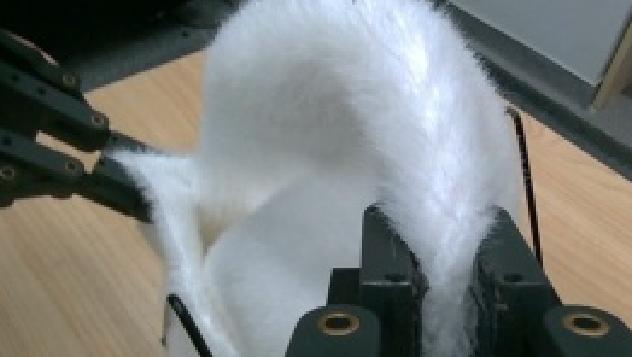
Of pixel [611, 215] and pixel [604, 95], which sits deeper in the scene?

Pixel [604, 95].

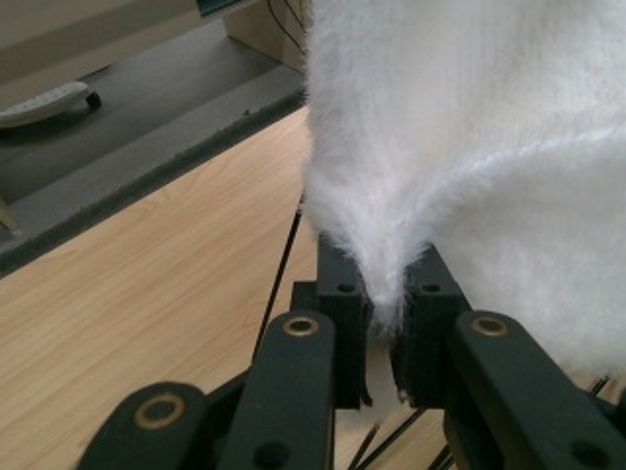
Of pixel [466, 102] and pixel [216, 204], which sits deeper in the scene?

Pixel [216, 204].

